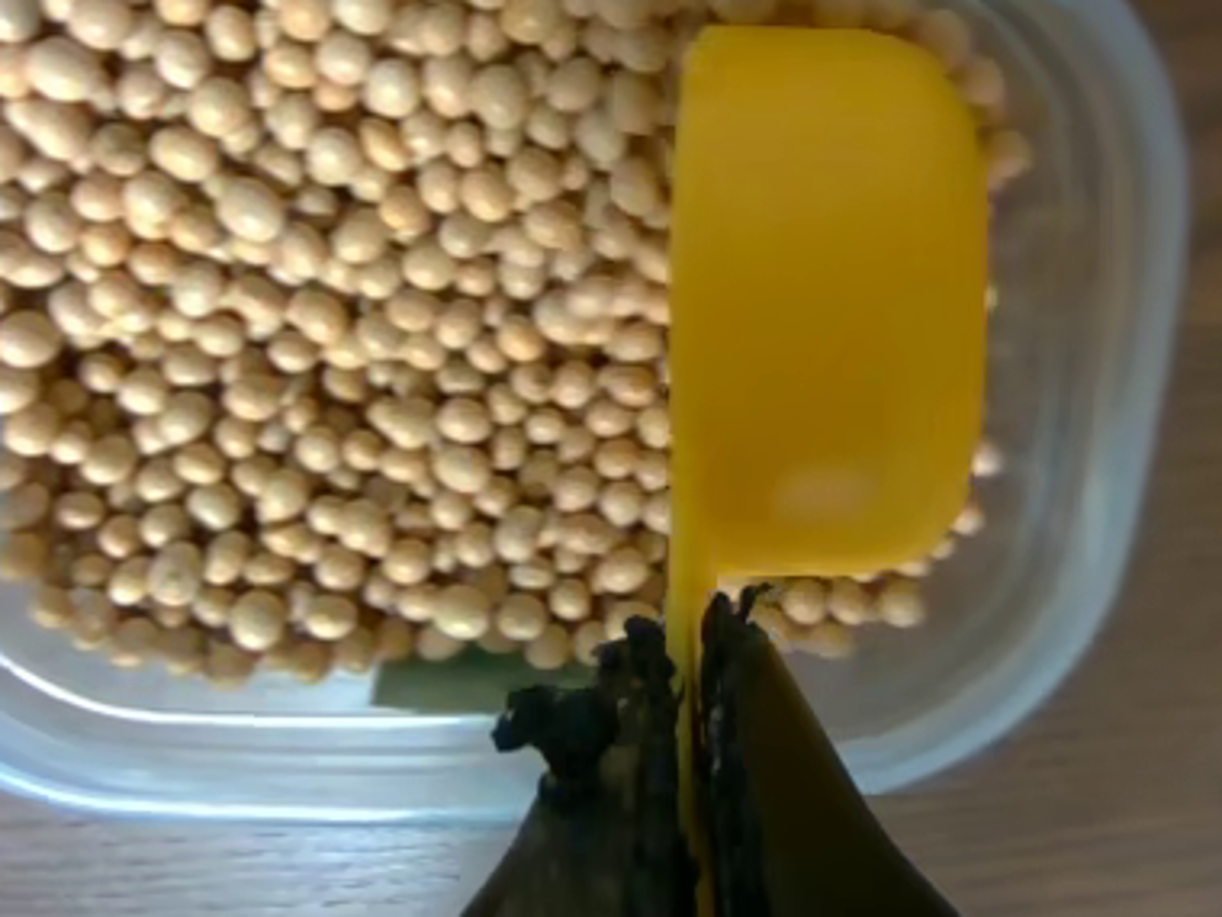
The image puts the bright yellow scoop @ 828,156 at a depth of 4.0 in.
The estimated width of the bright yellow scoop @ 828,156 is 1.2 in.
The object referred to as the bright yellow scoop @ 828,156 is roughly 2.2 in long.
